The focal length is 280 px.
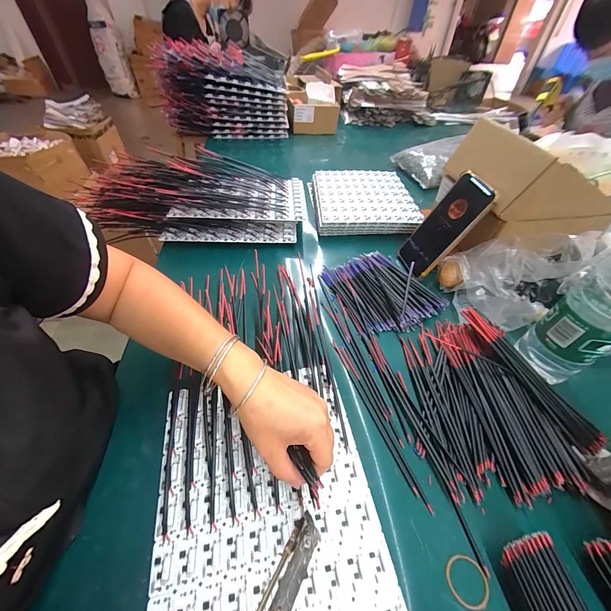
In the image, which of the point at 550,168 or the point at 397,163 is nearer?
the point at 550,168

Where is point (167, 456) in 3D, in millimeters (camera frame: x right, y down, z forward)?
(-142, 156, 289)

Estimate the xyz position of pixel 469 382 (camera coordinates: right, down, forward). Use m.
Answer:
(0.204, 0.096, 0.348)

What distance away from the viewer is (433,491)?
0.914 feet

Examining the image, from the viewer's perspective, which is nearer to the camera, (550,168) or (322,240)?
(550,168)

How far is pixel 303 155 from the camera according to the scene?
37.02 inches

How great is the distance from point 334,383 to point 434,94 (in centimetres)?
141.7

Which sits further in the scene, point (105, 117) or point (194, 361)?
point (105, 117)

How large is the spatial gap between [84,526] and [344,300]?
1.240 ft

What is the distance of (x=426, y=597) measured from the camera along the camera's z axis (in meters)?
0.228

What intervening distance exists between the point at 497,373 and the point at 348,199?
41.2cm

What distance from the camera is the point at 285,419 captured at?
23.4 centimetres

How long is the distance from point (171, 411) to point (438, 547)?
295 millimetres

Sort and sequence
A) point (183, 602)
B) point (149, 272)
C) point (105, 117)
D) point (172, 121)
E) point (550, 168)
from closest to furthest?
point (183, 602)
point (149, 272)
point (550, 168)
point (172, 121)
point (105, 117)

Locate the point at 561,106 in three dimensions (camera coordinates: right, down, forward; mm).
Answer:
(841, -652, 919)

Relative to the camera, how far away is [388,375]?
357 millimetres

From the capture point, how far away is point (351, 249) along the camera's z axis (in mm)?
514

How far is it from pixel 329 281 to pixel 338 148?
0.688 metres

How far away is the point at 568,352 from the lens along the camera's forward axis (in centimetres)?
30.3

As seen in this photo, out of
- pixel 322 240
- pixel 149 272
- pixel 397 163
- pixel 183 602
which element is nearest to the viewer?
pixel 183 602

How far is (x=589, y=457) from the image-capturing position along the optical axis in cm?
29.4

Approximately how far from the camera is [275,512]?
26.0 cm

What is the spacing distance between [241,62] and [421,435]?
1.017 m
